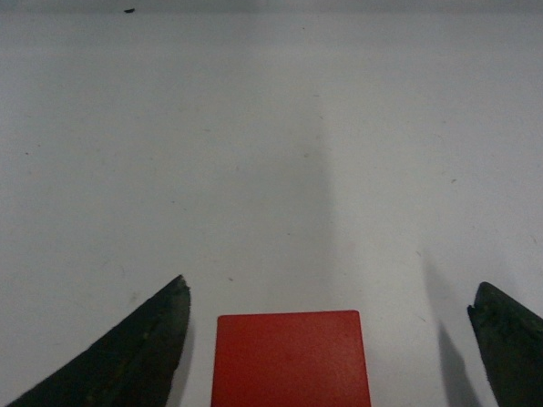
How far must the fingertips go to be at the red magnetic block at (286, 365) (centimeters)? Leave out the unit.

2.7

